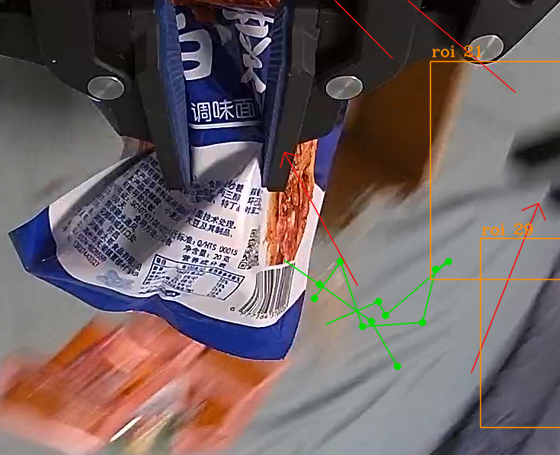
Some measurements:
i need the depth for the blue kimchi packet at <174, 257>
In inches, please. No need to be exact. ~5 in
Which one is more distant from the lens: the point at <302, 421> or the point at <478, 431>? The point at <478, 431>
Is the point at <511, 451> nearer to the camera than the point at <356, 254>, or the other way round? The point at <356, 254>
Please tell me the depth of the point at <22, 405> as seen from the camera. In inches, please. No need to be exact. ~12 in
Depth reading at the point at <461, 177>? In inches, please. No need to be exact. ~18 in
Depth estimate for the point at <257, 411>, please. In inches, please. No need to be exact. ~18 in
